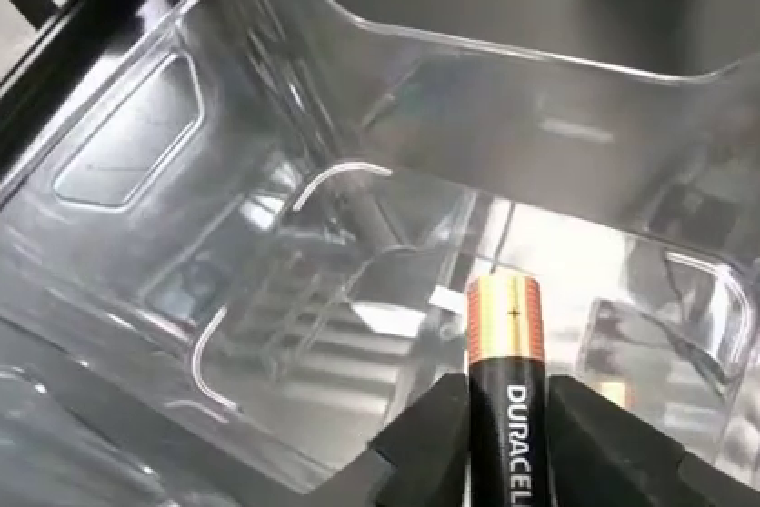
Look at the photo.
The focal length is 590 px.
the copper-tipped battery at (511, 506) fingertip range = 2.3 centimeters
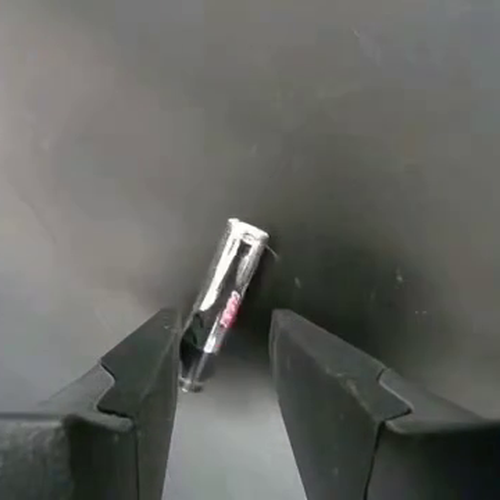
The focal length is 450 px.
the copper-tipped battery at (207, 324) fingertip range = 0.6 centimeters
